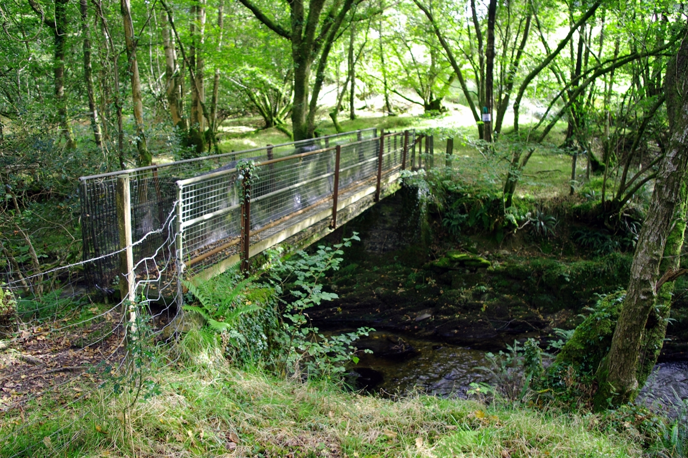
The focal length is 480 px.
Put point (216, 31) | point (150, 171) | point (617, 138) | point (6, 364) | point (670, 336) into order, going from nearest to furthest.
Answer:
point (6, 364)
point (150, 171)
point (670, 336)
point (617, 138)
point (216, 31)

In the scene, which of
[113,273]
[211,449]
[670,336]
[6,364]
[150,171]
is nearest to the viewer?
[211,449]

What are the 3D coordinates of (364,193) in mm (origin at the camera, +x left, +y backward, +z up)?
(-417, -9773, 721)

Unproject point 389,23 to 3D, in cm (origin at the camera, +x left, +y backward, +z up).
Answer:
(-176, -1859, 792)

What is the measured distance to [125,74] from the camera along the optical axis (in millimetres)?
9102

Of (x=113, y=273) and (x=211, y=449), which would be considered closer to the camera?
(x=211, y=449)

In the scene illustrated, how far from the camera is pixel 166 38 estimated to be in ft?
44.5

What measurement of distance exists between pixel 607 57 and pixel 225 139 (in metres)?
13.6

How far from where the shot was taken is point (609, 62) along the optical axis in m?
9.95

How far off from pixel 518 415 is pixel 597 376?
2.05m

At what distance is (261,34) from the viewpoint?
15266mm

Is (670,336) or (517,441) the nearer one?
(517,441)

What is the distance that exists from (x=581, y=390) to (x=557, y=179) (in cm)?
884

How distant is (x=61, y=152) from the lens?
704 centimetres

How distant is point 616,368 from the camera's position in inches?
217

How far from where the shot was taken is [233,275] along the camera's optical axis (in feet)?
18.4

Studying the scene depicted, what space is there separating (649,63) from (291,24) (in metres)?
7.77

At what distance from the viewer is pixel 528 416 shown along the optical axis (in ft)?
14.9

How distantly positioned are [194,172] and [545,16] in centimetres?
1028

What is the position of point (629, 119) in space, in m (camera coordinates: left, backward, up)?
(-6.55, -11.09, 2.52)

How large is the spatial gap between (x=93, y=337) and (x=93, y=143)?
5.00 meters

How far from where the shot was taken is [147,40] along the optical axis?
13570mm

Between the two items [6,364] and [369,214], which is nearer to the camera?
[6,364]
